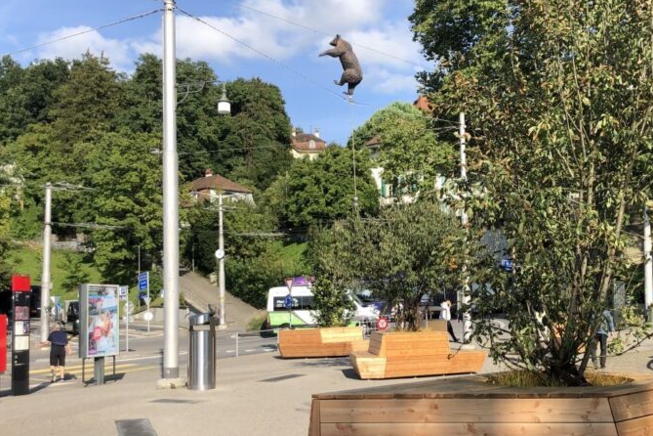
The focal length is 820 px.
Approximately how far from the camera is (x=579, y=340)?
6.12 metres

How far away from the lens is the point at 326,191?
71360 millimetres

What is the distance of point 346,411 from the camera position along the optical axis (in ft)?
16.7

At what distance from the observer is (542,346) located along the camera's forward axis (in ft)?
20.7

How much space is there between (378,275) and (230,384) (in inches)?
236

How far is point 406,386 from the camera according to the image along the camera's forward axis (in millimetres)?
5953

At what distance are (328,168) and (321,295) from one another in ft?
155

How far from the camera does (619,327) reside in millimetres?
6513

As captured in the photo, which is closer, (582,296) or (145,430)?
(582,296)

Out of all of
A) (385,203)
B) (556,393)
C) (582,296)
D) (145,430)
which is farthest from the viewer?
(385,203)

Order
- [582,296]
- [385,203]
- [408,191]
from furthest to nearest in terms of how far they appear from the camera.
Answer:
[385,203], [408,191], [582,296]

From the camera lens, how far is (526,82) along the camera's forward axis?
7.08 m

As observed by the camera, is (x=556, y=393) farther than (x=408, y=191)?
No

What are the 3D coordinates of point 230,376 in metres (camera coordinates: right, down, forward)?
(-2.06, 3.42, 17.75)

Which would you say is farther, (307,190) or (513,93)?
(307,190)

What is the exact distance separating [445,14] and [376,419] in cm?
2880

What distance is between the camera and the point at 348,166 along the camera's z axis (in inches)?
2756

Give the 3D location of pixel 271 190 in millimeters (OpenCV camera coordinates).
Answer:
(-5035, -2564, 76966)

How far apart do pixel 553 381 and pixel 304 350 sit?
57.6 feet

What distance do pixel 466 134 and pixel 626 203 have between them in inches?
63.0

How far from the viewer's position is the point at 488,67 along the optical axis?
783 cm

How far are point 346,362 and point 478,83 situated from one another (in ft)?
46.6

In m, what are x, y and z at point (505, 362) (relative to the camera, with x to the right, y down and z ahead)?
(1.50, 1.21, 6.77)
